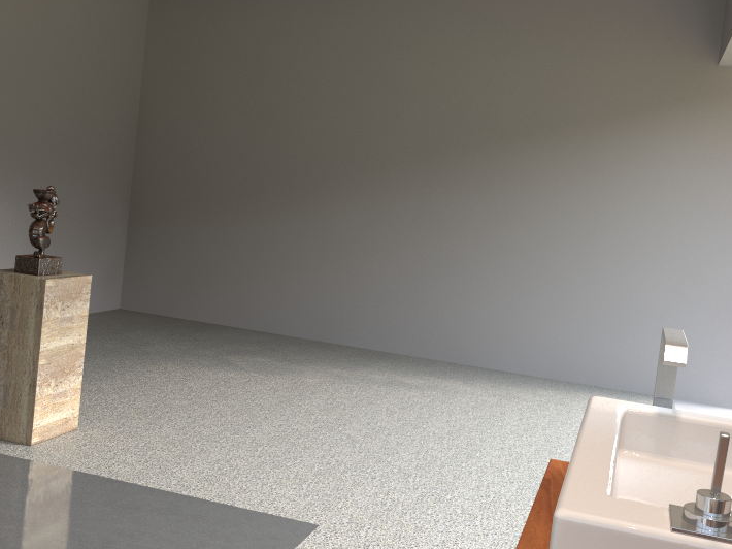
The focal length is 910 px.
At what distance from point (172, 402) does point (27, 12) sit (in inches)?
118

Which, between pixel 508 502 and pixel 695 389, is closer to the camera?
pixel 508 502

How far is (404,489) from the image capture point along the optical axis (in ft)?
12.5

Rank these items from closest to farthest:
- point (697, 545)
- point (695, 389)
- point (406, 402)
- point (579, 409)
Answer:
point (697, 545) < point (406, 402) < point (579, 409) < point (695, 389)

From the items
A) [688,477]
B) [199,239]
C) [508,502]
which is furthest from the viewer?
[199,239]

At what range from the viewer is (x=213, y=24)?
728 centimetres

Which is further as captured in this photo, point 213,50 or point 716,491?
point 213,50

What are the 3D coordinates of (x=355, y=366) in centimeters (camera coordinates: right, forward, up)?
(-7, 629, -63)

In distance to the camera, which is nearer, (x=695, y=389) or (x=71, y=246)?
(x=695, y=389)

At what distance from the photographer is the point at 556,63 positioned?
6.52m

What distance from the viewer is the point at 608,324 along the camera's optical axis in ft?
21.4

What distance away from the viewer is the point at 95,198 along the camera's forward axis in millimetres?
7100

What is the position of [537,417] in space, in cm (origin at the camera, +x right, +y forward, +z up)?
(100, 538, -83)

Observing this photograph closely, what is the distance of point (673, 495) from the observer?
1487 mm

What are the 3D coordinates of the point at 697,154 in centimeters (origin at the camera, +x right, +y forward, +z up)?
(229, 629, 83)

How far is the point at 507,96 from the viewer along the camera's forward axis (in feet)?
21.8

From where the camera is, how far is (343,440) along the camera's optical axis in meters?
4.44

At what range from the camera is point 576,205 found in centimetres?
654

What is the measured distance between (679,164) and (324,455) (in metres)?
3.58

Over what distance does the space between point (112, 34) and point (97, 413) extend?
3683 millimetres

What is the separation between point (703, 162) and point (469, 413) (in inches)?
99.7

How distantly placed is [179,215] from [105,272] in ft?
2.47

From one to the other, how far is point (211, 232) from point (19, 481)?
13.6ft
